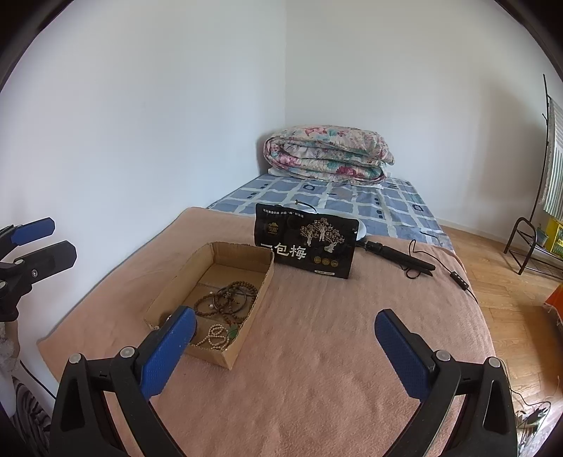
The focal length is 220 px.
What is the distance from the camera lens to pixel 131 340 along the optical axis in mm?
313

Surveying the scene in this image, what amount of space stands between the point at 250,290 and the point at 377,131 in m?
1.511

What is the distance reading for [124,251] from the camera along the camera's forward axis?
52.5 centimetres

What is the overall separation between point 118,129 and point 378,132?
1.585 meters

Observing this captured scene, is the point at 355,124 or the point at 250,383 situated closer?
the point at 250,383

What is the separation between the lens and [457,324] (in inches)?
13.25

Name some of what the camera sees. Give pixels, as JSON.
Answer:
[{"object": "thin black cable", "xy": [457, 278]}]

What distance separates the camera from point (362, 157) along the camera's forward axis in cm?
106.9

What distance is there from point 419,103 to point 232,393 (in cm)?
185.8

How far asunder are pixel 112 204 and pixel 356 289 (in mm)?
666

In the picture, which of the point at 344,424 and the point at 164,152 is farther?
the point at 164,152

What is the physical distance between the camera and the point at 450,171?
1261mm

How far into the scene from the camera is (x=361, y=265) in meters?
0.532

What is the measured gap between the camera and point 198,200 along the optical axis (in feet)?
2.725

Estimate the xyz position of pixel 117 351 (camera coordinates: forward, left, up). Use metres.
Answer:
(0.286, 0.317, -0.205)

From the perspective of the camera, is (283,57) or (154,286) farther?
(283,57)

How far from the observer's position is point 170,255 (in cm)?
54.6

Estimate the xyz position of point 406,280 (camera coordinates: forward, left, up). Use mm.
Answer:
(476, -309, -90)
